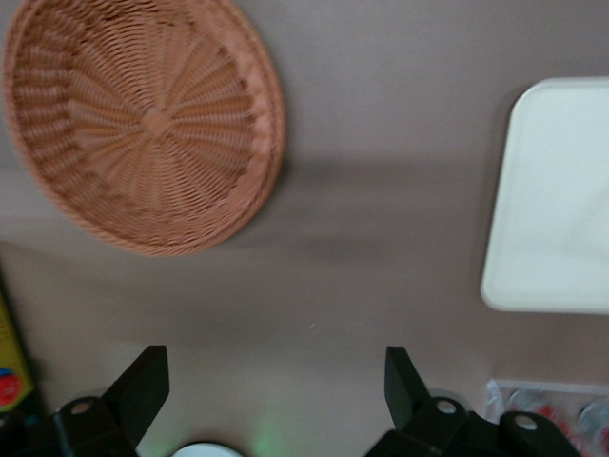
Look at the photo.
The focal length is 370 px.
**For the gripper to line up with the basket @ (x=147, y=114), what vertical move in the end effector's frame is needed (cm)?**
up by 14 cm

**By how much, and which way, is the basket @ (x=147, y=114) off to the side of the gripper (cm)?**
left by 17 cm

**find the forward offset of the basket @ (x=147, y=114) from the fingertips along the gripper's pointing direction
Measure in cm.**
~28 cm

